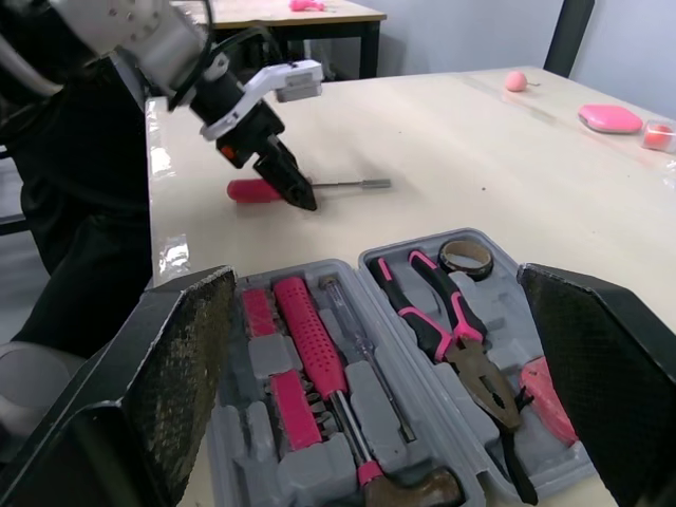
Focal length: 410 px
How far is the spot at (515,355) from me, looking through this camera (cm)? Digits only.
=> 26.3
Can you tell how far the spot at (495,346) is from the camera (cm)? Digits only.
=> 27.4
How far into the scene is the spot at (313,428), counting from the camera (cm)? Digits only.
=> 22.1
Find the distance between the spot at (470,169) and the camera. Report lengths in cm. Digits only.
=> 51.1
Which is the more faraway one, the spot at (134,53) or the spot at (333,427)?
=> spot at (134,53)
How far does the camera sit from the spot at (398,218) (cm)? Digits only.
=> 41.6
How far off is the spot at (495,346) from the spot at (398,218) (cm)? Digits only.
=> 17.8
